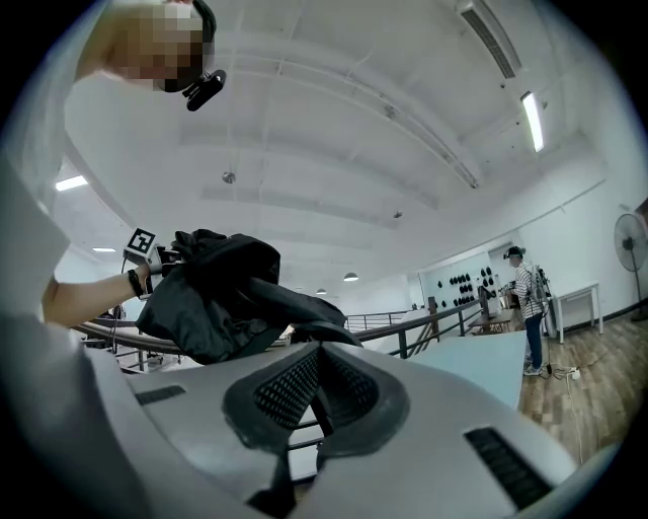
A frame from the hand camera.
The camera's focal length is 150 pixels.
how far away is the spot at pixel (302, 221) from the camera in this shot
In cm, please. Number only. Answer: 399
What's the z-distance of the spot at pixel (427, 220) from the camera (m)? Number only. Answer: 3.68
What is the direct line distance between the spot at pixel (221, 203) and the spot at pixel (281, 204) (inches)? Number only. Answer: 55
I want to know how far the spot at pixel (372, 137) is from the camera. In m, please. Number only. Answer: 1.91
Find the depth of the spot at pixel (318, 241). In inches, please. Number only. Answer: 193
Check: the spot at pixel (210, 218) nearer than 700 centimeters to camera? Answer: yes
